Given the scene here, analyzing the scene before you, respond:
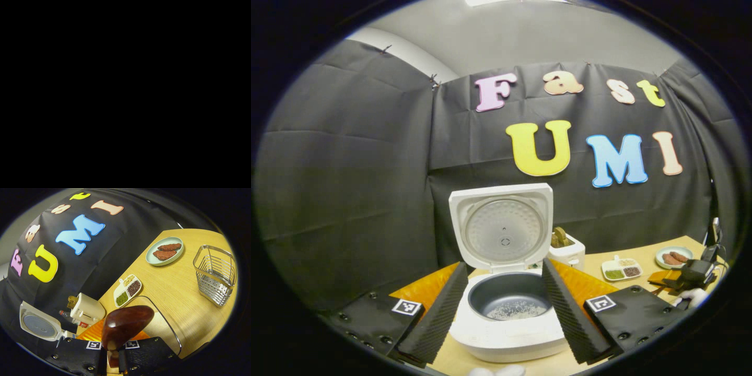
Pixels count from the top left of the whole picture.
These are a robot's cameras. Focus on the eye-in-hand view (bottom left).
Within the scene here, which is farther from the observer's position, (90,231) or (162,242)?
(90,231)

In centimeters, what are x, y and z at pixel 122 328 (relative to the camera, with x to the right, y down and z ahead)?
(-0.1, 3.5, 4.8)

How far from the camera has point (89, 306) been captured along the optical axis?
0.333m

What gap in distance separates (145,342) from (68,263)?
67.6 centimetres

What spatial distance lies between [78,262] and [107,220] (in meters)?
0.440

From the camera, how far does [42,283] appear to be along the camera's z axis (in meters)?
0.465

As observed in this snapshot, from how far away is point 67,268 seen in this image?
52.3 cm

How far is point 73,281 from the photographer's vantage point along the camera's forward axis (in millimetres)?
567

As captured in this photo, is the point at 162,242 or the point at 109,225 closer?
the point at 162,242

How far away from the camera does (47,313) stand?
21.76 inches

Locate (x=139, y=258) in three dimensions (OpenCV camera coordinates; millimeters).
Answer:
(96, -179, 545)

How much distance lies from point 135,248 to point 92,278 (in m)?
0.422

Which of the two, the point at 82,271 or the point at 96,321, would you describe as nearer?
the point at 96,321

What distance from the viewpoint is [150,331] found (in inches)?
7.25

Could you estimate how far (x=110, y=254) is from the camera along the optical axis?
1.905 ft

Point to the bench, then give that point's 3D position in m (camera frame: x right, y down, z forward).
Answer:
(179, 292), at (0.158, 0.031, 0.203)

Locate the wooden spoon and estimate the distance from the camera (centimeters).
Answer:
[125,324], 4.8 centimeters

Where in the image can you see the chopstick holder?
(216, 275)

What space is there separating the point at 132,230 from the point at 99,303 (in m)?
0.636

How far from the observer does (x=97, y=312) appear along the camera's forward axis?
0.351m
